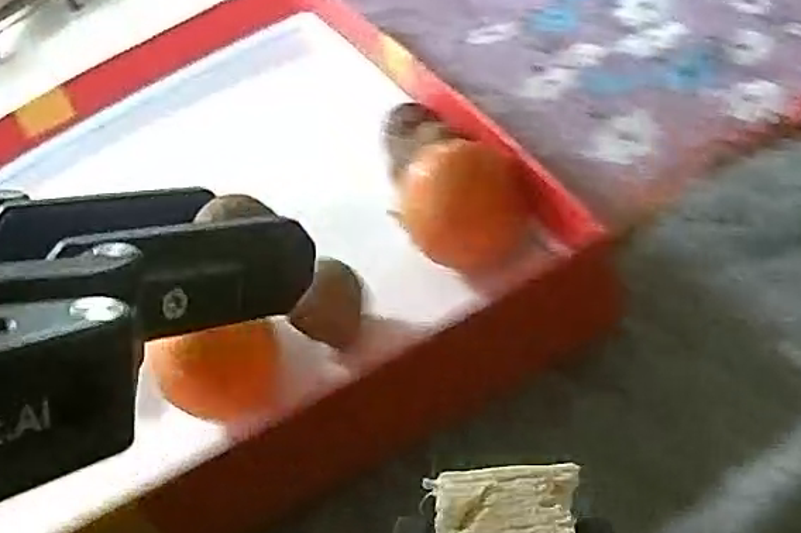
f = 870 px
### need width of the orange at pixel (464,212)
[cm] No need to be exact.
3 cm

### How far are the orange at pixel (464,212) and the brown round fruit at pixel (332,313) from each other? [cm] No need to be exact.
4 cm

